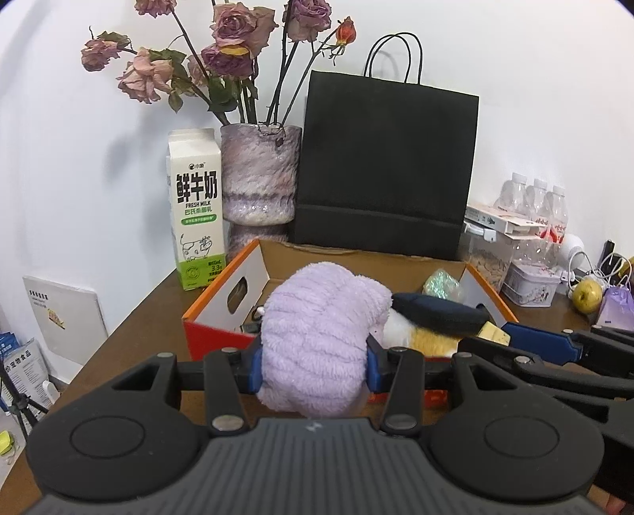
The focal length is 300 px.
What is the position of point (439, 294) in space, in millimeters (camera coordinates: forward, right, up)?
(374, 167, -40)

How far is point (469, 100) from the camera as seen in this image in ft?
1.094

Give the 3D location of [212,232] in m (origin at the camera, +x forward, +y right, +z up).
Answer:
(0.406, -0.148, 0.046)

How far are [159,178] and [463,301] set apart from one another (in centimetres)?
59.0

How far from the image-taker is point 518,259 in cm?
48.0

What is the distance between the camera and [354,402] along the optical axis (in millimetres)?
115

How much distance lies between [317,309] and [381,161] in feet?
1.068

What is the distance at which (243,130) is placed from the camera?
1.201 ft

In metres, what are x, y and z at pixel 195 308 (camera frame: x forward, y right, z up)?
(0.249, -0.108, -0.039)

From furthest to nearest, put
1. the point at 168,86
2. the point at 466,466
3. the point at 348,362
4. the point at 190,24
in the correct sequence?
1. the point at 190,24
2. the point at 168,86
3. the point at 348,362
4. the point at 466,466

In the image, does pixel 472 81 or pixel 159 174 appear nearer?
pixel 472 81

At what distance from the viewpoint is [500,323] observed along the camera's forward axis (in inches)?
11.34

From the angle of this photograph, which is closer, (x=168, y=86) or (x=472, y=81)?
(x=168, y=86)

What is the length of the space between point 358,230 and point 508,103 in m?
0.414

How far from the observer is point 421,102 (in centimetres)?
35.4

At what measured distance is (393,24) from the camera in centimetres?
39.0

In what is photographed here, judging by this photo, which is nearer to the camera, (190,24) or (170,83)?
(170,83)

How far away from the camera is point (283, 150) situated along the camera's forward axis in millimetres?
395

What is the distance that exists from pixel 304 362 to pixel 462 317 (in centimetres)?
20.1

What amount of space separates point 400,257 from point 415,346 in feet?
0.622

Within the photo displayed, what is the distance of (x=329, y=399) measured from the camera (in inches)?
4.35

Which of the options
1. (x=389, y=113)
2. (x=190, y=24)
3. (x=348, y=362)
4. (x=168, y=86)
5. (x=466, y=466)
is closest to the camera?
(x=466, y=466)

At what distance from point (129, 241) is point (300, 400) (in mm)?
635
